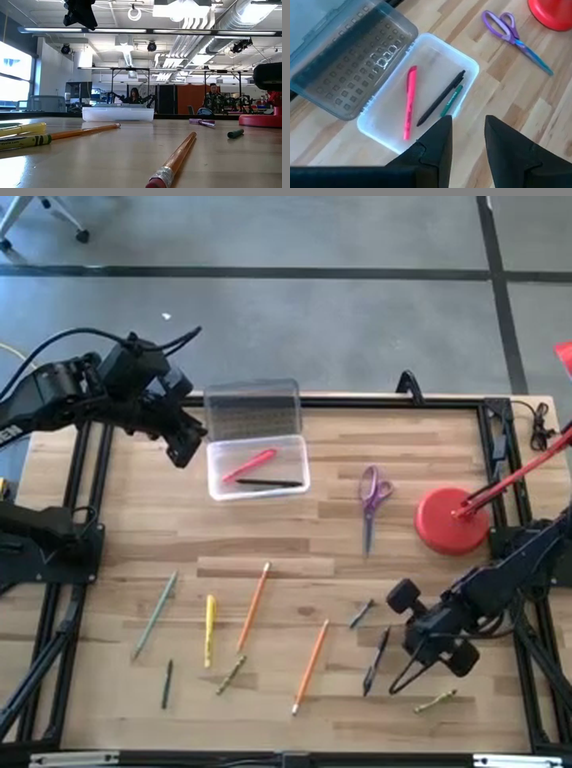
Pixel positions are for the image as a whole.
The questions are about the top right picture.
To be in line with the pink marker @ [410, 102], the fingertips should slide 8.9 cm left.
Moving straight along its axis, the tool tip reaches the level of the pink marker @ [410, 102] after 26.1 cm.
